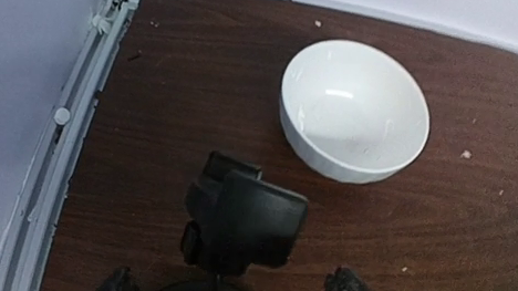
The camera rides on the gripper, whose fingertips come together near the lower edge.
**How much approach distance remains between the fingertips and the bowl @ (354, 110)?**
8.5 in in the pointing direction.

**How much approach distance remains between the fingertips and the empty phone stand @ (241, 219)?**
0.5 in in the pointing direction.

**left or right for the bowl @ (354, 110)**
Should be right.

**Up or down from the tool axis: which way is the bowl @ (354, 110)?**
Move the gripper down.

